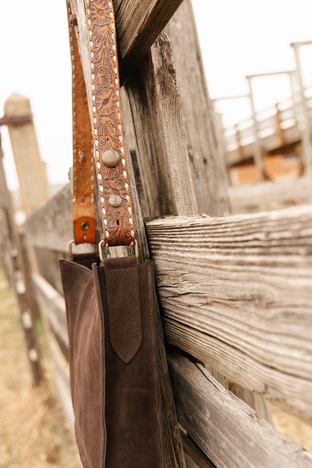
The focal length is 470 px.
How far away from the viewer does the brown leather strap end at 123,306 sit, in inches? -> I'd say 20.5 in.
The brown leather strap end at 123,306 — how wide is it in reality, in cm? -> Probably around 3.5 cm.
